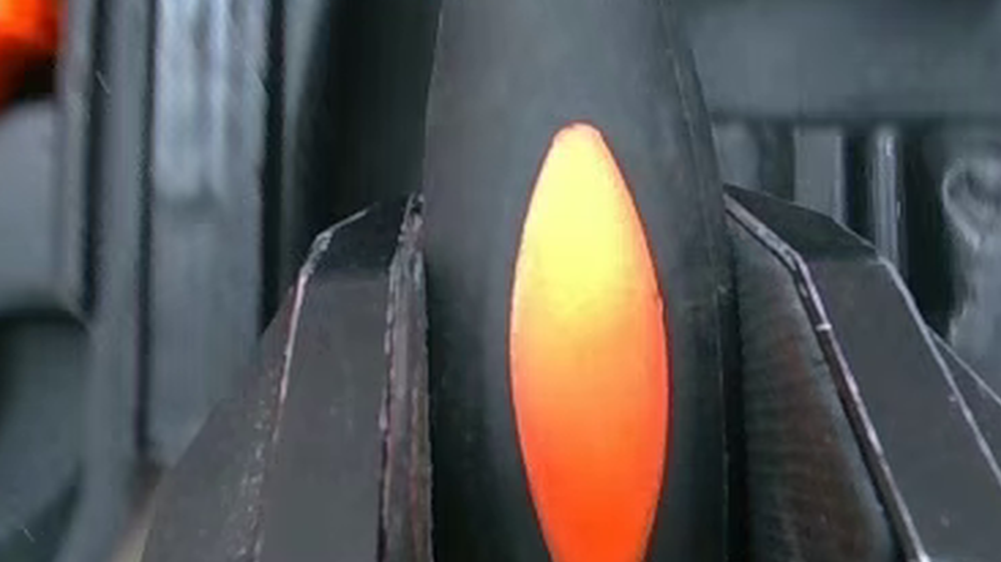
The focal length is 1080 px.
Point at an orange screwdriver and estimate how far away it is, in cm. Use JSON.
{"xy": [579, 290], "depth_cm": 7.5}
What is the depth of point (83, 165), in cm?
10.5
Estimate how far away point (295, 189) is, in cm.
10.9
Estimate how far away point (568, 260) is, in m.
0.075
